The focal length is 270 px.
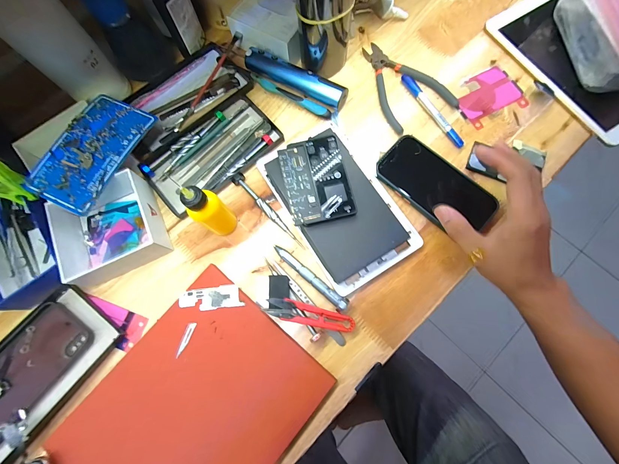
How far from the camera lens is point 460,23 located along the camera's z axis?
1.331ft

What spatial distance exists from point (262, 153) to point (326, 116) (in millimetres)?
103

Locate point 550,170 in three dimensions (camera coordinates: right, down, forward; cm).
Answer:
(30.8, -7.9, 34.6)

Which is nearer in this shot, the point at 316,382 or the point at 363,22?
the point at 316,382

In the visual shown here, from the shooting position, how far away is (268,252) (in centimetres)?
33.1

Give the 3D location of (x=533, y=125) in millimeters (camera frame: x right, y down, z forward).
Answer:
(302, -144, 364)

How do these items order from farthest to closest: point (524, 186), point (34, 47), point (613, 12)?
1. point (613, 12)
2. point (34, 47)
3. point (524, 186)

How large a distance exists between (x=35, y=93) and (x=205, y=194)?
34.0 cm

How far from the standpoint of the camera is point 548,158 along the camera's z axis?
0.35 metres

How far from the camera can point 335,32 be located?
0.34 metres

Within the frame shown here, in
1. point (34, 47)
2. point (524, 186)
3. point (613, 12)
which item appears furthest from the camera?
point (613, 12)

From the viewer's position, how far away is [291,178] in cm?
32.5

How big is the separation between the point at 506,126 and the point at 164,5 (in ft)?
1.54

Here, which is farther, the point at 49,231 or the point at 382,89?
the point at 382,89

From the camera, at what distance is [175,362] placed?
0.30 meters

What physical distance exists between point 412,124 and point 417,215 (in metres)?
0.13

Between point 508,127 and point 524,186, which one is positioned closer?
point 524,186

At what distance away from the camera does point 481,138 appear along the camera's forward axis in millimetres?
362

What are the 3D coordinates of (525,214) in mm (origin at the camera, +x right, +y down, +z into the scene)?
(198, -16, 248)

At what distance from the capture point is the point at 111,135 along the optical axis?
0.32 m

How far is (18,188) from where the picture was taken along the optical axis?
11.77 inches

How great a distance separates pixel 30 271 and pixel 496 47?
689mm

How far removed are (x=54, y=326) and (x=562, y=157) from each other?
64.9 cm
